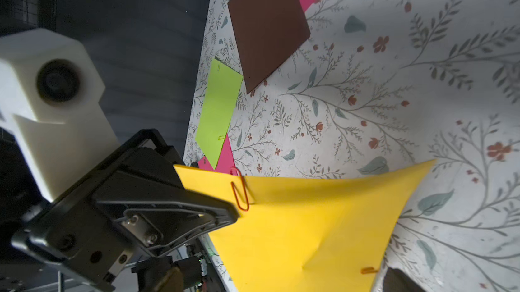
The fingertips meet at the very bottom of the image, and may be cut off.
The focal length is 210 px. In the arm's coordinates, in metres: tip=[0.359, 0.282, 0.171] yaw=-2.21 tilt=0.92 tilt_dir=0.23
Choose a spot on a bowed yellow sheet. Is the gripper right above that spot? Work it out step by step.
Bowed yellow sheet: at (312, 232)
Where the gripper would land: (401, 227)
Offset right in the picture ≈ -0.022 m
Offset up in the picture ≈ 0.010 m (measured in the arm's xy plane; from this camera angle, the point appears below the landing spot)
Picture right, in the arm's axes = (cos(yaw), sin(yaw)) = (cos(-2.21), sin(-2.21)) = (-0.597, -0.803)
Picture up, in the arm's axes = (-sin(yaw), cos(yaw)) = (0.803, -0.597)
Move = offset right * picture right + offset up * picture up = -0.022 * (-0.597, -0.803) + 0.010 * (0.803, -0.597) = (0.021, 0.012) m
Target = tip + move = (0.359, 0.282) + (0.021, 0.012) = (0.380, 0.294) m
Length of the move = sqrt(0.021^2 + 0.012^2) = 0.024 m
Lined up (within 0.02 m)? 0.024 >= 0.02, so no
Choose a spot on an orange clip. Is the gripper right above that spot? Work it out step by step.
Orange clip: at (246, 193)
Where the gripper would land: (401, 227)
Offset right in the picture ≈ -0.038 m
Offset up in the picture ≈ 0.035 m
Picture right, in the arm's axes = (cos(yaw), sin(yaw)) = (cos(-2.21), sin(-2.21)) = (-0.597, -0.803)
Picture up, in the arm's axes = (-sin(yaw), cos(yaw)) = (0.803, -0.597)
Move = offset right * picture right + offset up * picture up = -0.038 * (-0.597, -0.803) + 0.035 * (0.803, -0.597) = (0.051, 0.010) m
Target = tip + move = (0.359, 0.282) + (0.051, 0.010) = (0.410, 0.292) m
Length of the move = sqrt(0.051^2 + 0.010^2) = 0.052 m
Lined up (within 0.02 m)? 0.052 >= 0.02, so no
